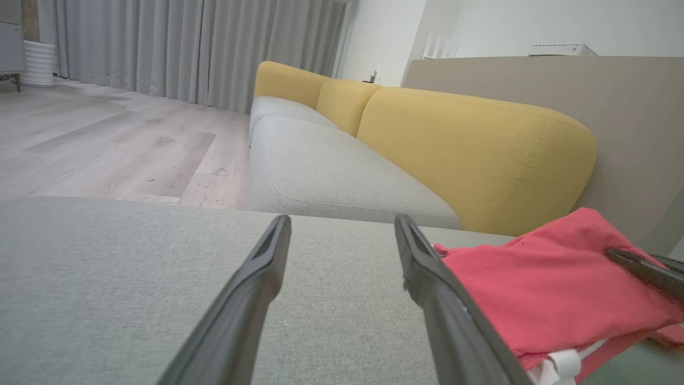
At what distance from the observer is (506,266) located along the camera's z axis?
0.274 meters

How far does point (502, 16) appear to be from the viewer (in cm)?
138.1

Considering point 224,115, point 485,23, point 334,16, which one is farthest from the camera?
point 334,16

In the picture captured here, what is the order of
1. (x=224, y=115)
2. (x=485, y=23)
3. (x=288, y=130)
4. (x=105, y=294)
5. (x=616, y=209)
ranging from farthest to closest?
(x=224, y=115), (x=485, y=23), (x=288, y=130), (x=616, y=209), (x=105, y=294)

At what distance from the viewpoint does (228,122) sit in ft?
8.482

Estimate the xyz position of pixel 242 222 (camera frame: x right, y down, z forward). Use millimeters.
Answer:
(-135, 25, 355)

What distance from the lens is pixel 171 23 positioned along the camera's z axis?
2699 mm

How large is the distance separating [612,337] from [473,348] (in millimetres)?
272

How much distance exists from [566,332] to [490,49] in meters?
1.689

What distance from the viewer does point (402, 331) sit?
23.2 cm

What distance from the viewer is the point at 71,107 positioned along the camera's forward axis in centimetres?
177.6

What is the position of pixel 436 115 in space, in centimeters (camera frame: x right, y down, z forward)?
(35.6, -33.1, 97.7)

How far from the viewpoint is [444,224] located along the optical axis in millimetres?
706

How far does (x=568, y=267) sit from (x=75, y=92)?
3.359m

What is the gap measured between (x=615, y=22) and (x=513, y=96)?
1.467ft

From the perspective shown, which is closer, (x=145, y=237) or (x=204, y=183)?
(x=145, y=237)

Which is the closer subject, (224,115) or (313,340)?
(313,340)

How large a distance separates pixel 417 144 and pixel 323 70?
282.1 cm

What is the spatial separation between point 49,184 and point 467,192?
1472 millimetres

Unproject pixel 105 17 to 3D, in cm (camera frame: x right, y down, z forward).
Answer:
(-241.4, -190.6, 250.2)

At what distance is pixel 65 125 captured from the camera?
1.437 metres

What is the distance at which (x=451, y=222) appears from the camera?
72.4cm
